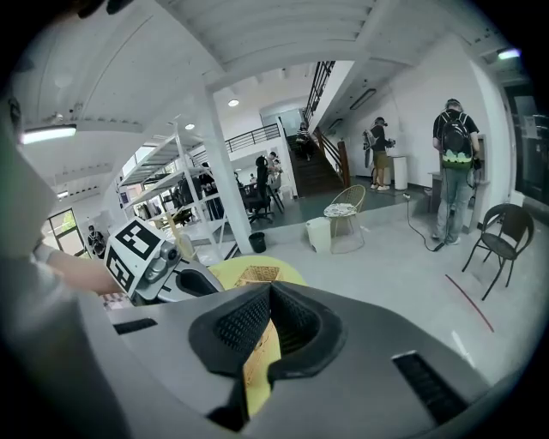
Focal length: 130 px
I want to know how far the box located at (256, 275) is from the camera. Not visible? Then just say "None".
=> approximately 0.43 meters
How long would a straight line from the surface at (261, 237) to the surface at (250, 124) be?
=> approximately 6.90 meters
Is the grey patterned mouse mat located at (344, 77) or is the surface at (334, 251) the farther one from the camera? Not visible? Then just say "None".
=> None
